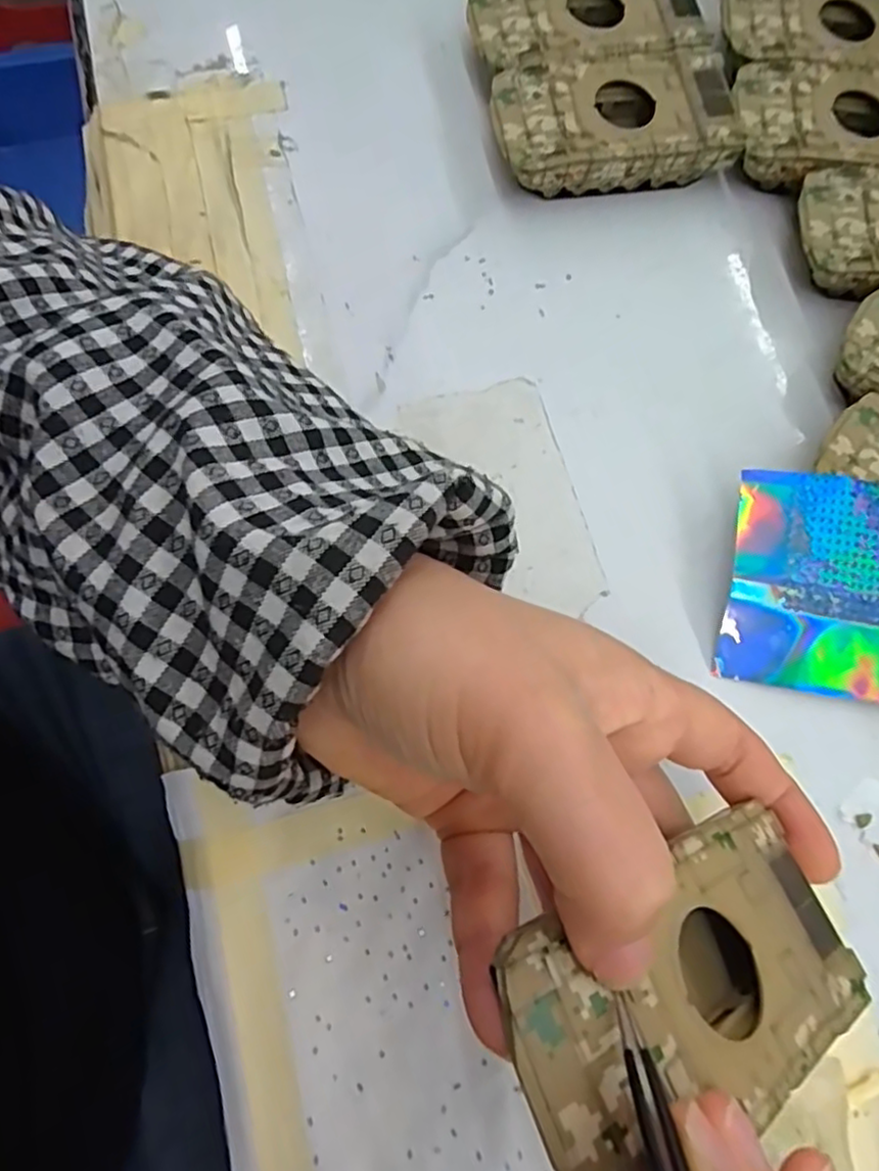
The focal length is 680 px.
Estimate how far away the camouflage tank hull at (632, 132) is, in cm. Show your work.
Opposite edges: (493, 132), (734, 110)
Actual size ≈ 9.8 cm
Size in pixels = sqrt((734 - 493)^2 + (132 - 110)^2) = 242 px
Distance = focal length * actual size / size in pixels = 680 * 9.8 / 242 = 27.5 cm
